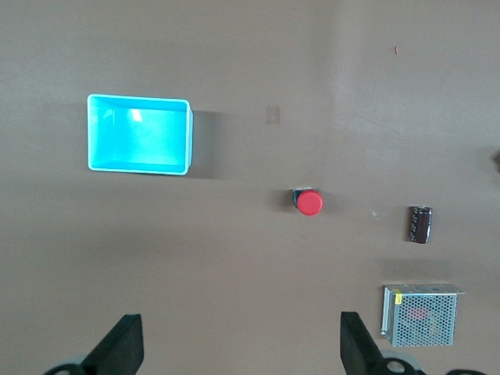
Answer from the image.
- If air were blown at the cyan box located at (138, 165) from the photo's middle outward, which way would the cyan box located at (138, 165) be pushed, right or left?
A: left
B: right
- A
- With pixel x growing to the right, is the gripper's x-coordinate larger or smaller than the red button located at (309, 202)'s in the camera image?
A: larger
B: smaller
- B
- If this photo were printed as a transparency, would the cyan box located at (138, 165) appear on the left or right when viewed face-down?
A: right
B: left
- A
